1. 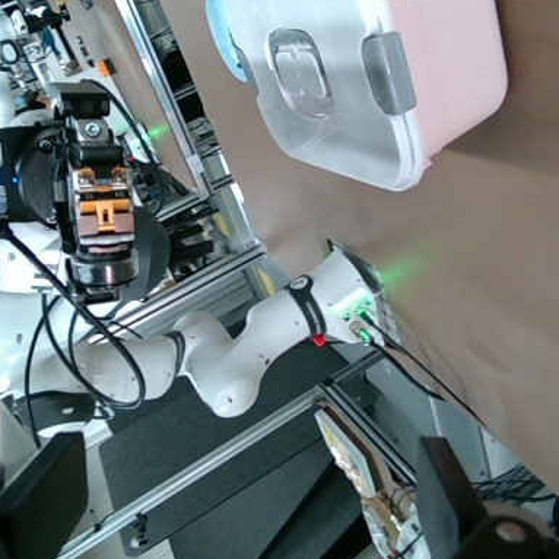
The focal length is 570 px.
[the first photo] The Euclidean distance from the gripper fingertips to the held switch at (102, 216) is 17.4 centimetres.
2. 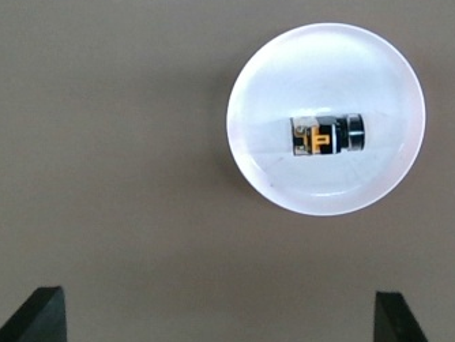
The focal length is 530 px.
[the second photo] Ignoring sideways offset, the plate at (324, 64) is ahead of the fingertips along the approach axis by 33.3 centimetres.
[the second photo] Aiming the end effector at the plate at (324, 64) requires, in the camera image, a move up.
